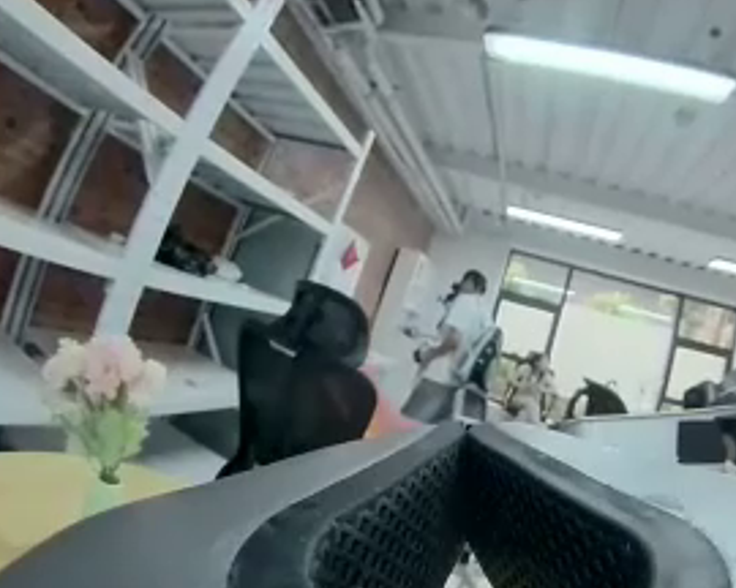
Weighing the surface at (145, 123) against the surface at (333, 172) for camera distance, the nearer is the surface at (145, 123).
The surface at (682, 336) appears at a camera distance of 4.62 metres.
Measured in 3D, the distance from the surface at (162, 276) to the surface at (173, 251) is 0.24 metres.
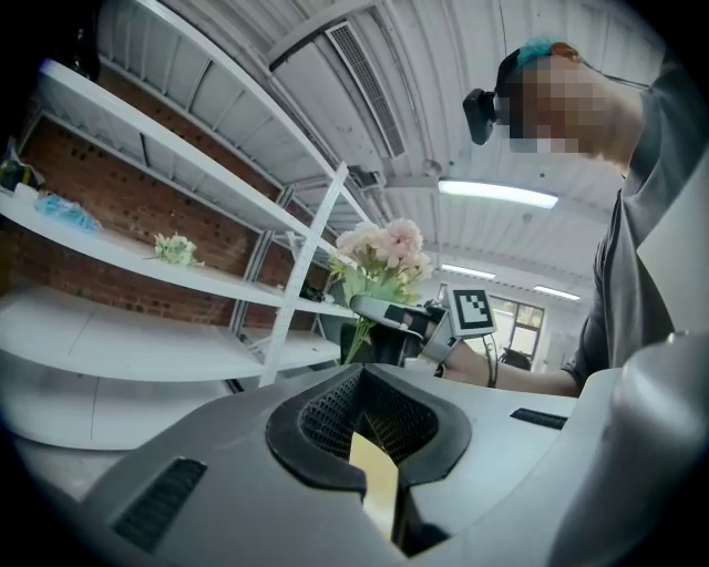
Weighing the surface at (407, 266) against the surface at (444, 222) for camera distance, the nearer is the surface at (407, 266).
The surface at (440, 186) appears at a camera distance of 1.46 metres.
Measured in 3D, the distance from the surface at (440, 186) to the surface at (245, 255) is 1.92 metres.
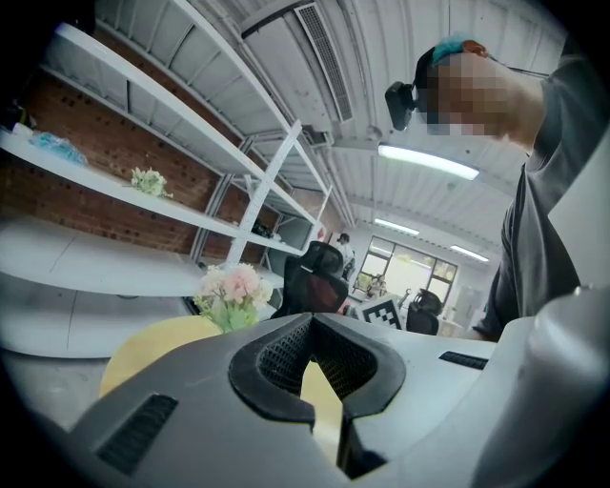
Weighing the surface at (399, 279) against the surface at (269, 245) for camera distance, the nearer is the surface at (269, 245).
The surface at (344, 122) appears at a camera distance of 1.35 metres.
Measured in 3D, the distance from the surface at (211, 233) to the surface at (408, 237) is 5.70 metres.
